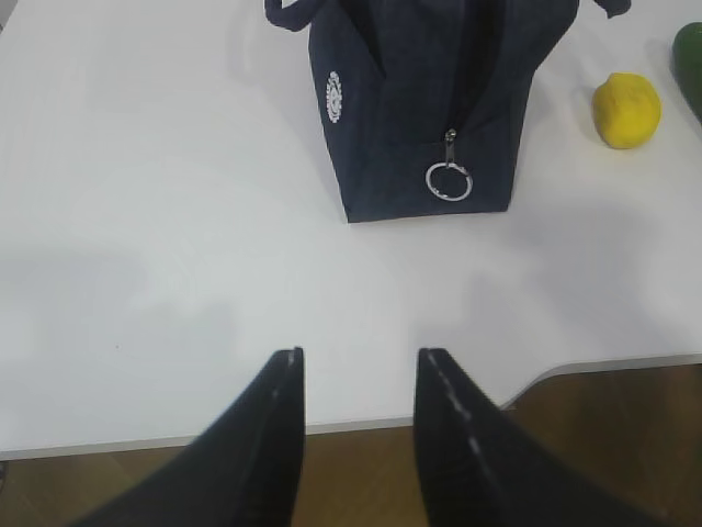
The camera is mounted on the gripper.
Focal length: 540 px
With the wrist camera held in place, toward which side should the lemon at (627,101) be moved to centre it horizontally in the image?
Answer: Left
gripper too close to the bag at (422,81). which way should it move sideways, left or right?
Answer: Left
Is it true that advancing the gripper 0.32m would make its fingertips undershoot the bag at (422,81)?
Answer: No
